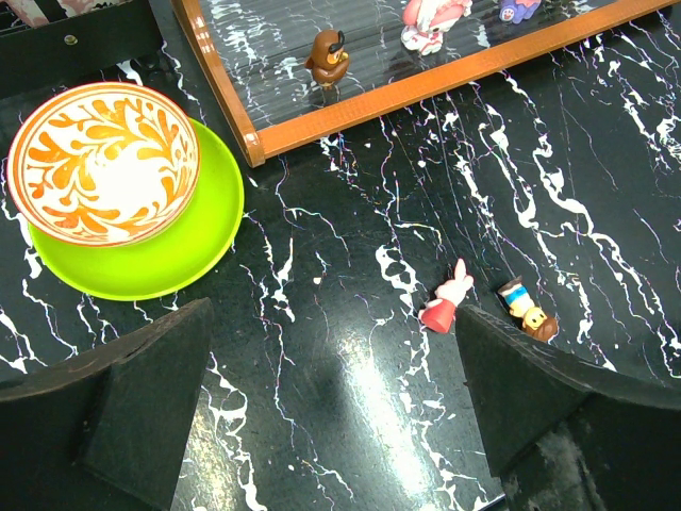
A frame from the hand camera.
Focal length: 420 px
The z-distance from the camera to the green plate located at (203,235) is thirty-one centimetres.
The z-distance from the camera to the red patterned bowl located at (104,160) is thirty centimetres.
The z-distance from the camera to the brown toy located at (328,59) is thirty-one centimetres.
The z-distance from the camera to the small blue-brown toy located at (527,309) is thirty-one centimetres.
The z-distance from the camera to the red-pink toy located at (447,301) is thirty-one centimetres.
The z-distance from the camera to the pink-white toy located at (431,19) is thirty-two centimetres.
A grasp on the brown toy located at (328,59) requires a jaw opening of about three centimetres.
